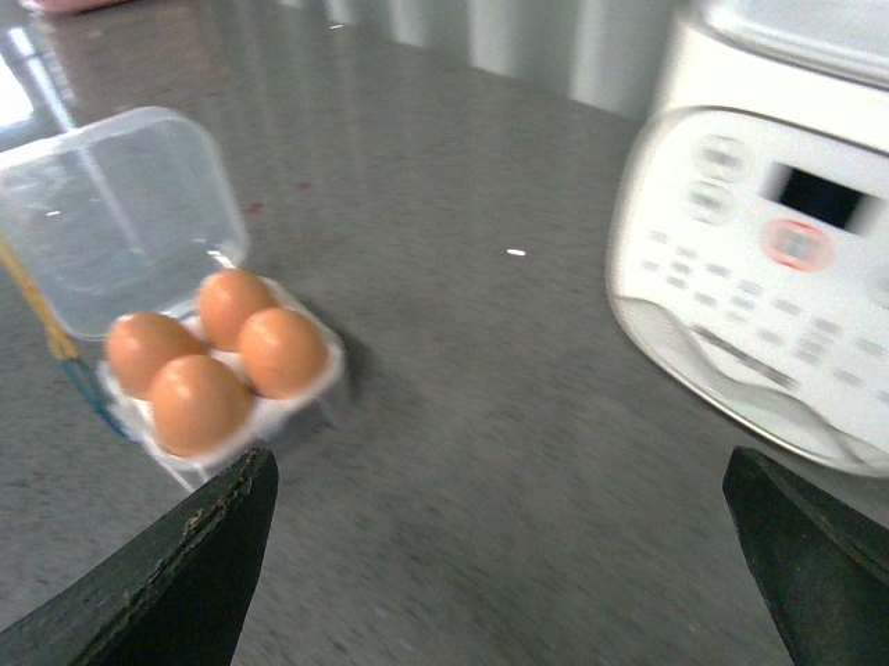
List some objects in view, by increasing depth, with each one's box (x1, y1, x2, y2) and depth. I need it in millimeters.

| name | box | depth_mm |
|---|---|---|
| brown egg | [150, 355, 253, 458] | 239 |
| brown egg | [238, 308, 328, 398] | 259 |
| brown egg | [104, 312, 206, 400] | 261 |
| clear plastic egg carton | [97, 279, 347, 493] | 266 |
| brown egg | [197, 269, 276, 351] | 283 |

